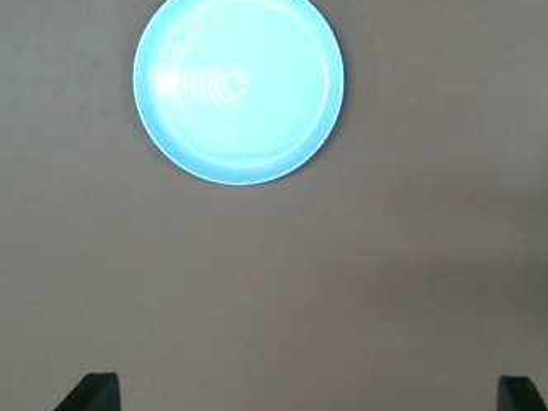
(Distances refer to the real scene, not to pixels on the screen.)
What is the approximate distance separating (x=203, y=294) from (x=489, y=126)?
30.9cm

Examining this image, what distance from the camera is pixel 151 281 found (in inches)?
24.11

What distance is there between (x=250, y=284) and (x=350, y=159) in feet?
0.49

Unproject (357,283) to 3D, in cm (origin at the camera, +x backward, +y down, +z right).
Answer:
(-60.2, 7.3, 7.9)

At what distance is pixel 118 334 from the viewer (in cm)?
62.0

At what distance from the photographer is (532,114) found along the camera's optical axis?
22.54 inches

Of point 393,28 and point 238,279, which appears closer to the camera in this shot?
point 393,28

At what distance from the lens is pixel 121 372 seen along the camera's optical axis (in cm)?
62.5

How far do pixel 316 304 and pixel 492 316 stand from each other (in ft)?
0.56

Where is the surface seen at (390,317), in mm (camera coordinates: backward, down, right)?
(-604, 106, 111)

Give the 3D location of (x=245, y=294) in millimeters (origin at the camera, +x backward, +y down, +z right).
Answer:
(-609, 82, -25)

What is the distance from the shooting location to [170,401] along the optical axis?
626 mm

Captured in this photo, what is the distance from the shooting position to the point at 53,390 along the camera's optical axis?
0.63 m

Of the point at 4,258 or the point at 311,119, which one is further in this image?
the point at 4,258

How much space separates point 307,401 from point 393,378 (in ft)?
0.28

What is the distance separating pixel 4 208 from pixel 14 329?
112mm

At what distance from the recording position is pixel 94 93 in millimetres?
594

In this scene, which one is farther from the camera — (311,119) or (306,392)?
(306,392)

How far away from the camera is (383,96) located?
0.58 meters

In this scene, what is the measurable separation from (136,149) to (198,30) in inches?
4.80

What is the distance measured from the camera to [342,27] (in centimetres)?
57.3
